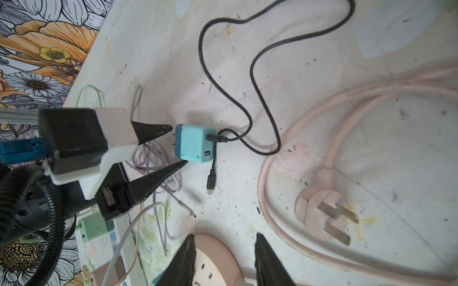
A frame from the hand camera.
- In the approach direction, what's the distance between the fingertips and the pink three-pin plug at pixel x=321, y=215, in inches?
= 0.9
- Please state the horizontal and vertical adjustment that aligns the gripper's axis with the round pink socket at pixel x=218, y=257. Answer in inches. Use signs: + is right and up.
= [-0.2, -4.0]
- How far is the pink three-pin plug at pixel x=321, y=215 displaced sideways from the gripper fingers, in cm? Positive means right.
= 7.4
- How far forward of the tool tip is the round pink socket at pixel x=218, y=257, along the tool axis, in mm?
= 53
